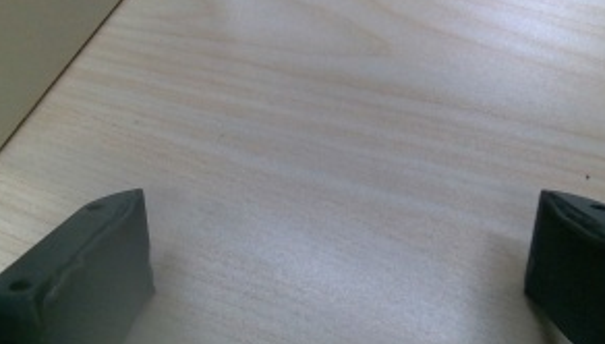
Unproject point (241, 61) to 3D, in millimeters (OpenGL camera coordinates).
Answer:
(-18, 33, -134)

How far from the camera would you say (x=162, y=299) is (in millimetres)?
99

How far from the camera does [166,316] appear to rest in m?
0.097

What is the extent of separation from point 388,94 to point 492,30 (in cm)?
4.3

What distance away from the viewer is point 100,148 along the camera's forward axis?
0.389 ft

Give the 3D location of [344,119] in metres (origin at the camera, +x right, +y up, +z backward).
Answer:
(0.012, 0.014, -0.124)

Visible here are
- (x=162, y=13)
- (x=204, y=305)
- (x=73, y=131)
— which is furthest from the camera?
(x=162, y=13)

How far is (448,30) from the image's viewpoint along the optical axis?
14.2 centimetres

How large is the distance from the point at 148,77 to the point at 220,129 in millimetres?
29

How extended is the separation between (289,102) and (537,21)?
0.085 meters

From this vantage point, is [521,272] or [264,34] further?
[264,34]

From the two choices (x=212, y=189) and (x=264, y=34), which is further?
(x=264, y=34)

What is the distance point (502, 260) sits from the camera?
0.343ft

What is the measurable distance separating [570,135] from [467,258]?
4.9 cm

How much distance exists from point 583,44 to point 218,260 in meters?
0.126

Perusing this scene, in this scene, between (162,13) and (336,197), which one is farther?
(162,13)

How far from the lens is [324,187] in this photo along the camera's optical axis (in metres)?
0.113

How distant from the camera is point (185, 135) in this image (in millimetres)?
121

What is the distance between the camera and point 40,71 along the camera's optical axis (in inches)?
4.77

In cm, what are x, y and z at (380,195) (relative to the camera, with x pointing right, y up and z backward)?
(1.9, -0.6, -11.2)

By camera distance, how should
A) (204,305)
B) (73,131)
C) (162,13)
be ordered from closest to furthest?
(204,305) → (73,131) → (162,13)

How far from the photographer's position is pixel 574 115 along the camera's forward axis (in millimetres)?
126

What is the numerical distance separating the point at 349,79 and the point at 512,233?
6.0 centimetres
